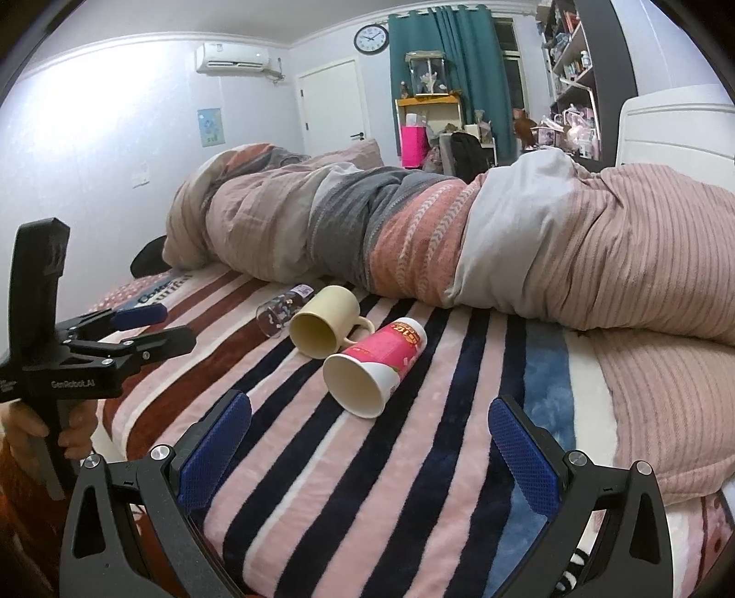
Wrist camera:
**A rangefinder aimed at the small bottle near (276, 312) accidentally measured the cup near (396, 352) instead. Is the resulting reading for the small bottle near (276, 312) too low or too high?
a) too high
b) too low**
b)

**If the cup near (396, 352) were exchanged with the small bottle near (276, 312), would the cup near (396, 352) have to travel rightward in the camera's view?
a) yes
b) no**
b)

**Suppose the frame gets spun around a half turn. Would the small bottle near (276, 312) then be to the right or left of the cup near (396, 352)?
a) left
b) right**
b)

